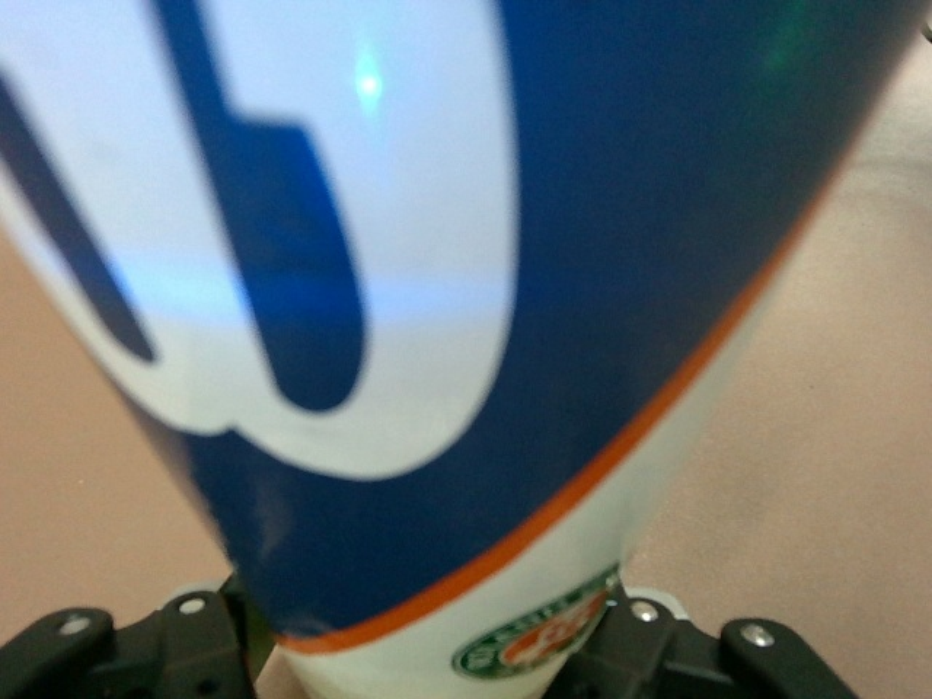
<question>Work out how far the gripper fingertips are from the small round green-rimmed emblem. A rough figure will do.</question>
<answer>0.08 metres.</answer>
